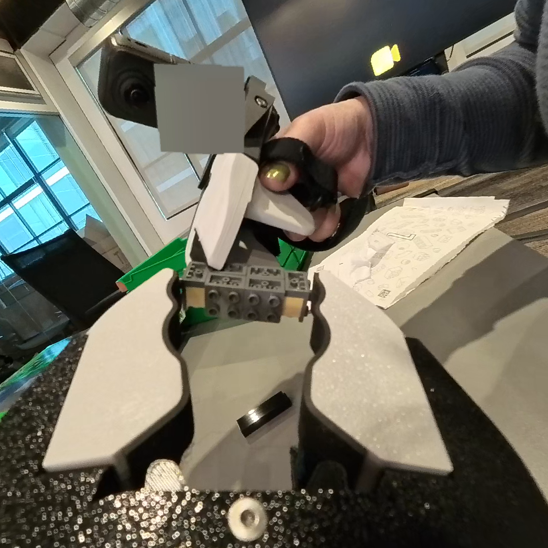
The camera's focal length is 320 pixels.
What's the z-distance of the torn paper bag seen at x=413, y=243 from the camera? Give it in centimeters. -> I'd estimate 41.6 centimeters.
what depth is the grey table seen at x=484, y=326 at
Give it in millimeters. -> About 272 millimeters.
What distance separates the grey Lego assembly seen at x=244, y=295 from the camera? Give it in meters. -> The camera is 0.127 meters from the grey Lego assembly seen at x=244, y=295.
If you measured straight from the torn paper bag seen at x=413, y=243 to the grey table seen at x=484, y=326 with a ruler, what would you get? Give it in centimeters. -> Around 16.4 centimeters.
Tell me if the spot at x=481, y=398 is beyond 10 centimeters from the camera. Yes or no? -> Yes
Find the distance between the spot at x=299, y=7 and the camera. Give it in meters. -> About 2.325 meters.
